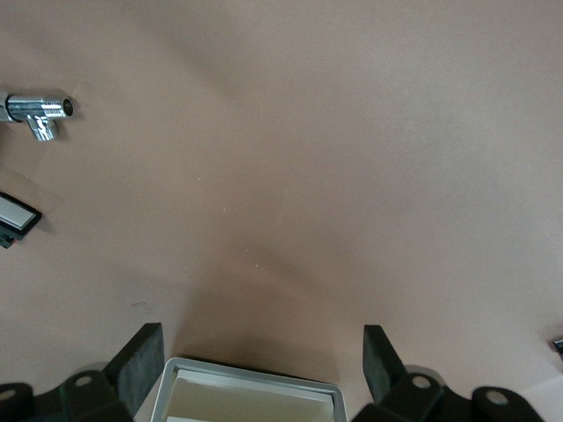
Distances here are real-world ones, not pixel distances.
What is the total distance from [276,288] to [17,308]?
0.353m

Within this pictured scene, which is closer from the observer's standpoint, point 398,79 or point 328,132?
point 398,79

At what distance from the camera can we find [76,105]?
0.300 meters

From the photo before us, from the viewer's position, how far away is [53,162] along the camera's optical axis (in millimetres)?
332

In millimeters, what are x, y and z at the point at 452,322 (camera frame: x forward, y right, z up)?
(466, 232, -148)

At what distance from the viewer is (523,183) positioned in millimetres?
340

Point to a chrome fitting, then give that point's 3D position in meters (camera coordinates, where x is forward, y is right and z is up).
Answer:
(37, 112), at (0.285, -0.208, 0.087)

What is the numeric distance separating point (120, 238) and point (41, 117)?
0.488 ft

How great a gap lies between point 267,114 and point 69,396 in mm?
255

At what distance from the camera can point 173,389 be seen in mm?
482

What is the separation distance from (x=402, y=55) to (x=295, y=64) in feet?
0.286

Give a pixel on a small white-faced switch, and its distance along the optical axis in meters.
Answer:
[16,217], 0.349 meters

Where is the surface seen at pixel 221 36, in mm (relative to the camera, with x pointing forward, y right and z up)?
(268, -50, 141)

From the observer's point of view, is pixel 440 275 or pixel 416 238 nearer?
pixel 416 238

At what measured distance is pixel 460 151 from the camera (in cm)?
32.1

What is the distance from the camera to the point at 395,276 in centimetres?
41.7

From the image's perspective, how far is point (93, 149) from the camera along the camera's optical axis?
0.324 meters

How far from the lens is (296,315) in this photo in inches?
18.09

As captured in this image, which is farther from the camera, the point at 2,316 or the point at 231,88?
the point at 2,316
